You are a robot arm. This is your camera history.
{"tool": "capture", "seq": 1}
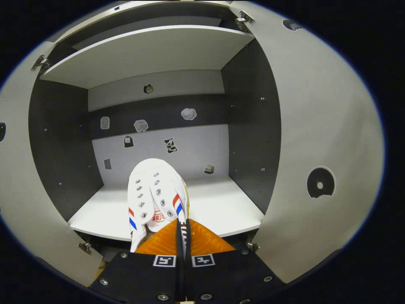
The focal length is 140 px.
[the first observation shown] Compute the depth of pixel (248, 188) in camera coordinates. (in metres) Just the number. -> 0.353
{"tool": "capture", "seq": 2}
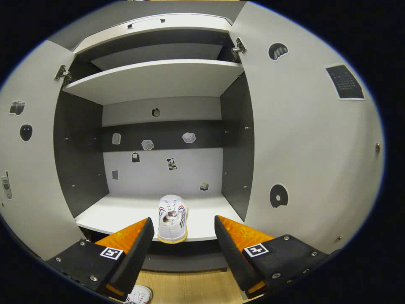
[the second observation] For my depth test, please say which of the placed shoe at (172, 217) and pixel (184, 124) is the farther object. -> pixel (184, 124)
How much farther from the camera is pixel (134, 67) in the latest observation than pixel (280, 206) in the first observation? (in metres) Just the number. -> 0.044
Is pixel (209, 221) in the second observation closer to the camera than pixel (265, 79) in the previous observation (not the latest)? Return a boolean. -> False
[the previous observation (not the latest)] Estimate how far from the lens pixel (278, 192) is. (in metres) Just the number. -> 0.197
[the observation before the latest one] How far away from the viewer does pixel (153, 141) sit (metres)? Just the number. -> 0.426
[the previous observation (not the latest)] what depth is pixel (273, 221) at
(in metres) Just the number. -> 0.197
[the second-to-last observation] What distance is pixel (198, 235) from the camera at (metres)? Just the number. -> 0.095
